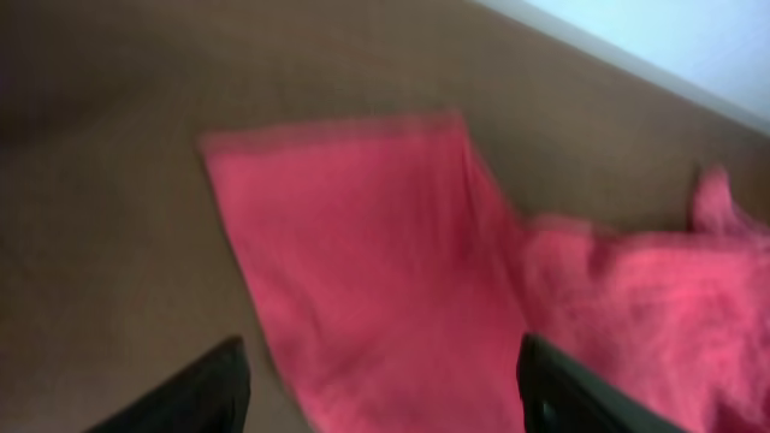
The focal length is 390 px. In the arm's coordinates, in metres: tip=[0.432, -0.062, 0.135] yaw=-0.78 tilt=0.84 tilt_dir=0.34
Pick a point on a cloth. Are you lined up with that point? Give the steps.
Cloth: pixel (404, 277)
Spot straight below the gripper: (272, 338)
Gap right in the image ≈ 0.086 m
Gap up in the image ≈ 0.041 m
Image right, in the arm's axes = (cos(yaw), sin(yaw)) = (cos(-0.78), sin(-0.78)) = (0.711, -0.703)
Image up, in the arm's axes = (-sin(yaw), cos(yaw)) = (0.703, 0.711)
Move = gap right × image right + gap up × image up = 0.086 × (0.711, -0.703) + 0.041 × (0.703, 0.711) = (0.090, -0.031) m
Goal = tip + move = (0.432, -0.062) + (0.090, -0.031) = (0.522, -0.093) m
Length of the move = √(0.090² + (-0.031)²) = 0.095 m
Lined up (within 0.02 m)? 0.095 ≥ 0.02, so no
